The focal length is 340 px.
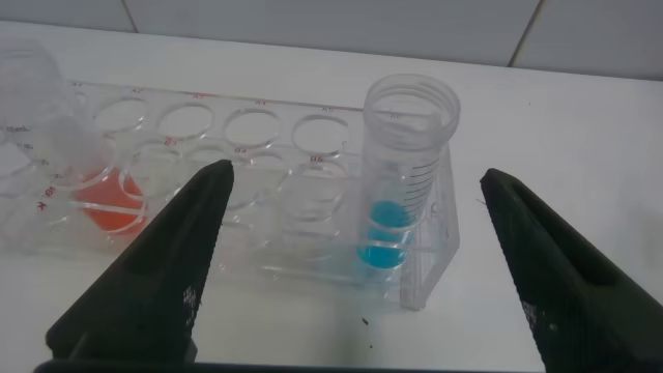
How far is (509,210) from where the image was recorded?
0.332 feet

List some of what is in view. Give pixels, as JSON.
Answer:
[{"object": "clear rack", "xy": [259, 135]}]

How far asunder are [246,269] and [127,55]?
0.284m

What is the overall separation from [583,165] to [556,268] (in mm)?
232

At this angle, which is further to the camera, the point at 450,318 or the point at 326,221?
the point at 326,221

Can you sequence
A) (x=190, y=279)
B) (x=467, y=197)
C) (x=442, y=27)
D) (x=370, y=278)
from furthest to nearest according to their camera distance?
(x=442, y=27) > (x=467, y=197) > (x=370, y=278) > (x=190, y=279)

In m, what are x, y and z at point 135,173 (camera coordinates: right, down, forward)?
(-0.095, -0.008, 0.164)

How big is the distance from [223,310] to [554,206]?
229 mm

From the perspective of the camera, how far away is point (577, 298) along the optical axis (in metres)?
0.073

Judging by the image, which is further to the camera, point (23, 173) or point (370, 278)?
point (23, 173)

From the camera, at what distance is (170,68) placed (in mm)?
330

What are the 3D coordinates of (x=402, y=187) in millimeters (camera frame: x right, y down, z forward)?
(27, -1, 123)

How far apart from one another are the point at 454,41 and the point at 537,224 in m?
0.291

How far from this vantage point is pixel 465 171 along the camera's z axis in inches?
9.93

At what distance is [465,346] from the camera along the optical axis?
0.177 m

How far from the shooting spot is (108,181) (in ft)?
0.528

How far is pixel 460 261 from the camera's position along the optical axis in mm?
207

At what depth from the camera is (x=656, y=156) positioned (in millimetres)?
265
